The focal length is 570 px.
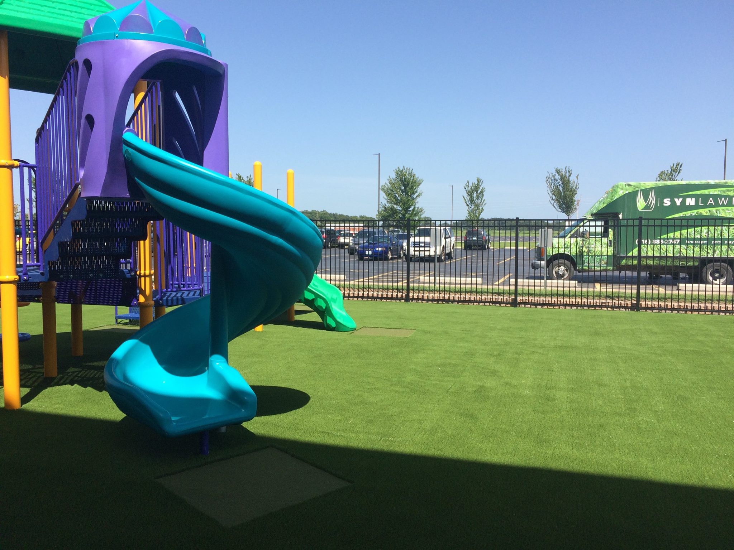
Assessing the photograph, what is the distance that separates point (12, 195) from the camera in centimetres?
550

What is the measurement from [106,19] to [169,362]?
3.04m

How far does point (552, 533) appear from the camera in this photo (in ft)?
10.5

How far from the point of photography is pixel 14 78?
7523 mm

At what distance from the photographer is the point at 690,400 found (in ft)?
19.2

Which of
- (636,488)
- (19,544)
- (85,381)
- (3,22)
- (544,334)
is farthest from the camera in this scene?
(544,334)

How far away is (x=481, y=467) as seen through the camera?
13.5 ft

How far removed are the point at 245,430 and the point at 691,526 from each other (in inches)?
131

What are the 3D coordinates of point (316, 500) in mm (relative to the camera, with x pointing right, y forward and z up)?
(-318, 3586, -1413)

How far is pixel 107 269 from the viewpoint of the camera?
269 inches

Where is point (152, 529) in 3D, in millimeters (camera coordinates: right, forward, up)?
(-1209, 3232, -1436)

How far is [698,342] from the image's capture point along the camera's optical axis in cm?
914

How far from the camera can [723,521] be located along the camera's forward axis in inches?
131

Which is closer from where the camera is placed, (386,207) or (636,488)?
(636,488)

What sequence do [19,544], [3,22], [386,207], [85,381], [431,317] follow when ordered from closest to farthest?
[19,544] < [3,22] < [85,381] < [431,317] < [386,207]

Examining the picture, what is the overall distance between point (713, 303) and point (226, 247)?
14.6 meters

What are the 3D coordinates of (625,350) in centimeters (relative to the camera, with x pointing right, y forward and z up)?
(383, 848, -112)

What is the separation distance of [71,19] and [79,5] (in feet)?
1.16

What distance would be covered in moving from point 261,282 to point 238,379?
2.73 feet

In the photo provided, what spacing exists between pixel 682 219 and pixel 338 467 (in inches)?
486

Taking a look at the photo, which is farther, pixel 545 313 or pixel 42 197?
pixel 545 313

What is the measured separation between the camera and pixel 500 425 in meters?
5.05

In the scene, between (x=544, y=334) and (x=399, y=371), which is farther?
(x=544, y=334)
